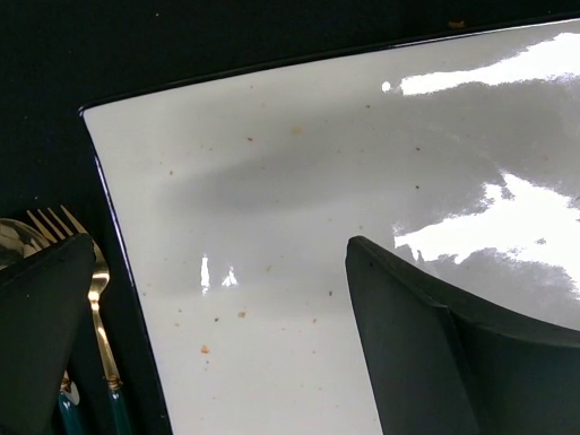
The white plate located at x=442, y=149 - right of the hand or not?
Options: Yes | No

Yes

